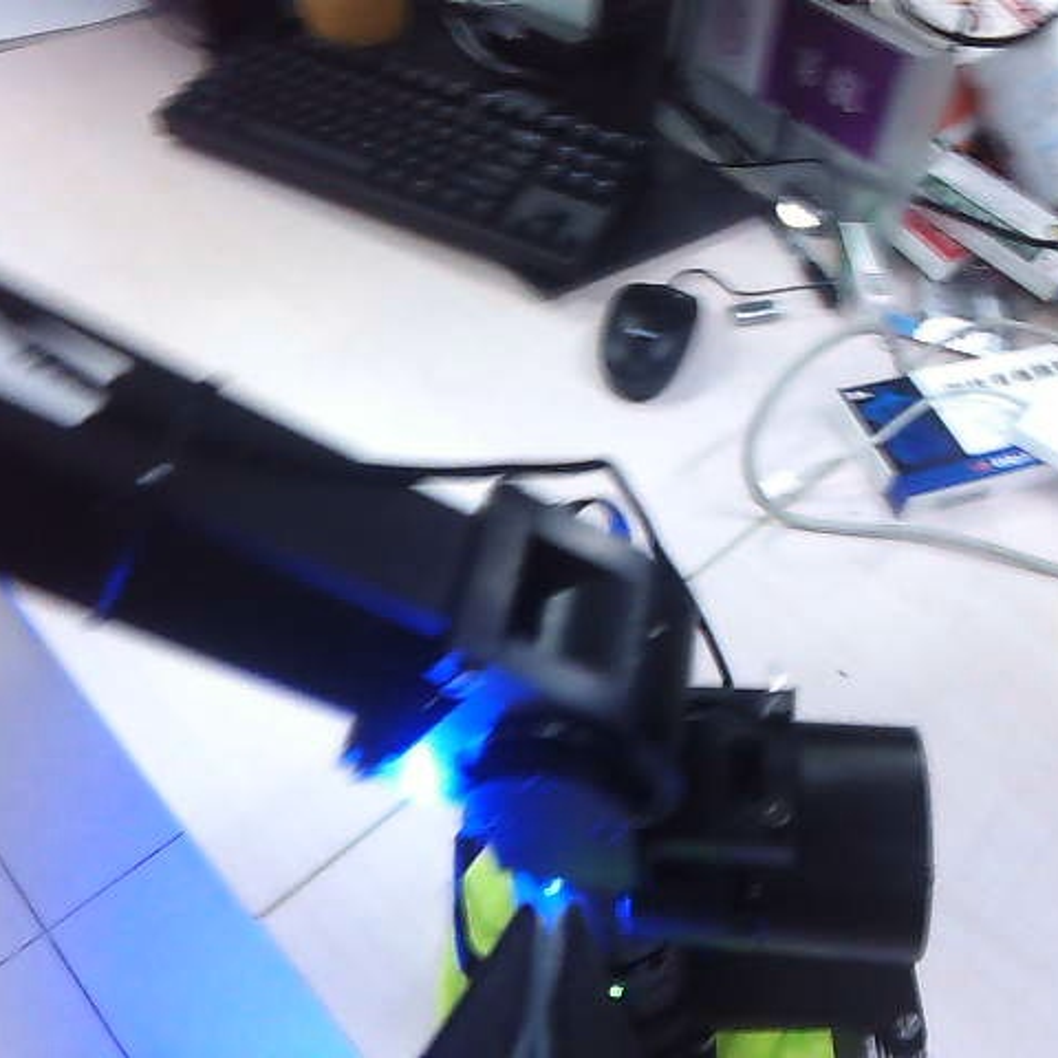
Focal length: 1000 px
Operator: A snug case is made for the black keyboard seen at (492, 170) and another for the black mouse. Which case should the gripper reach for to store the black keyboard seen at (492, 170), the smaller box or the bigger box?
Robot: the bigger box
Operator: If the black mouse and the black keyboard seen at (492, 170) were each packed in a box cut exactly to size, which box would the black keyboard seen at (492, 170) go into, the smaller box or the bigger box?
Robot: the bigger box
